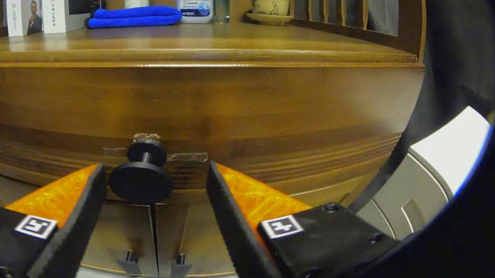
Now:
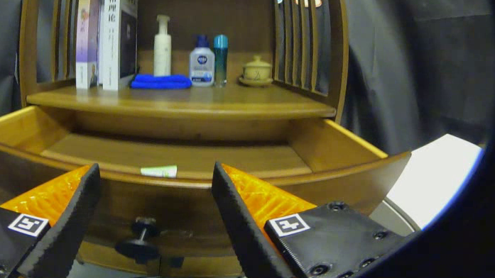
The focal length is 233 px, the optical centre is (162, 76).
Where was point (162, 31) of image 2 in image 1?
out of view
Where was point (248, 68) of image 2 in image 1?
out of view
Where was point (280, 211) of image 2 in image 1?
on the gripper
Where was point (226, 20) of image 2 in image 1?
out of view
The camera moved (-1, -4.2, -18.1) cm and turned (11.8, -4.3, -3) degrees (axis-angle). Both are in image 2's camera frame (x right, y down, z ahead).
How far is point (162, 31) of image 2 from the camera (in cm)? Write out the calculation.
Match in image 1: out of view, so can't triangulate
Depth ≈ 57.9 cm
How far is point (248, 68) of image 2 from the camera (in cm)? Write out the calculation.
Match in image 1: out of view, so can't triangulate
Depth ≈ 54.0 cm
